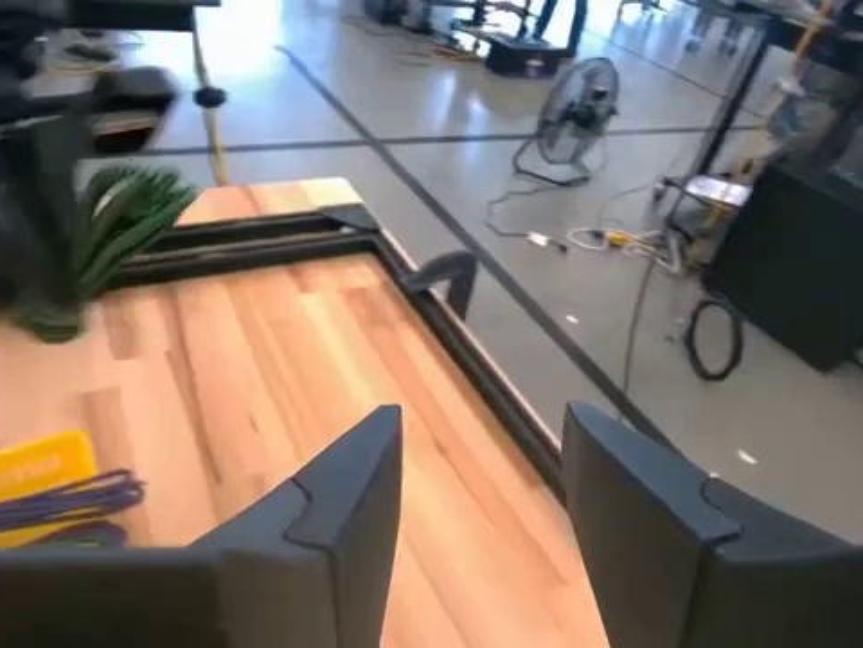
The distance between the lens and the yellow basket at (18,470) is 14.5 inches.
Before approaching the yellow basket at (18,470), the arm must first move 10.8 inches to the left and 6.3 inches down.
